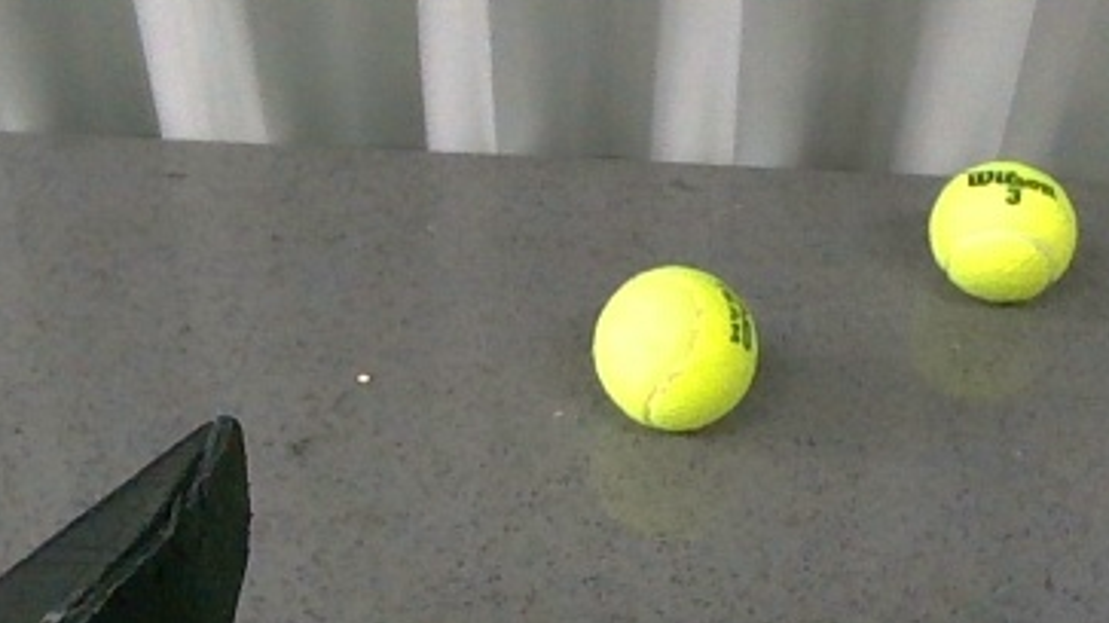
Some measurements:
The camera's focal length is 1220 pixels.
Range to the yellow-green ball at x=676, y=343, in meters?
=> 0.480 m
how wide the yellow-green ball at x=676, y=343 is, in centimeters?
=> 6.5 cm
